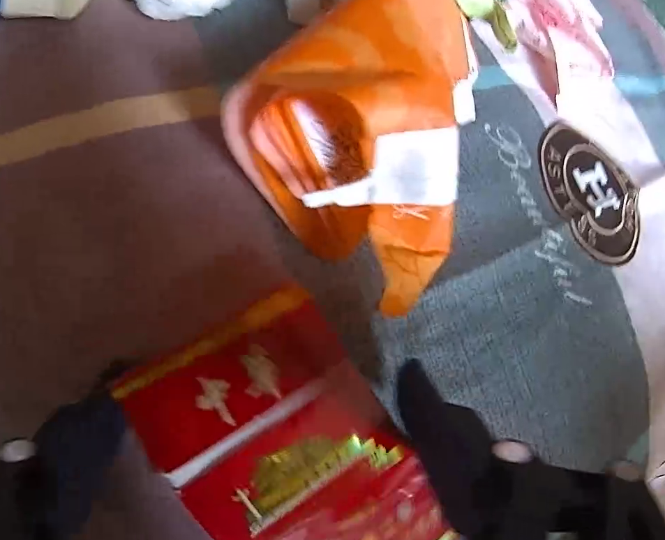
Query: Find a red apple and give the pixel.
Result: This image doesn't seem to have a red apple in it.
